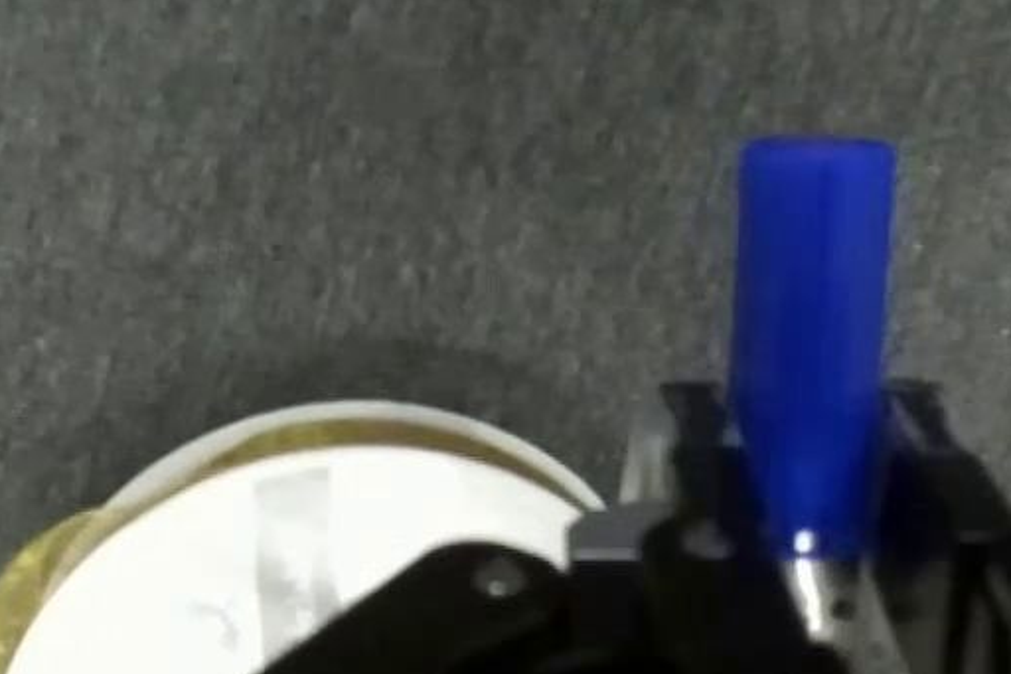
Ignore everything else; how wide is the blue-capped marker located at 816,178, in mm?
16 millimeters

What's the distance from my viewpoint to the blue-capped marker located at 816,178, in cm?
15.3 centimeters

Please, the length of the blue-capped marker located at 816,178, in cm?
4.5 centimeters

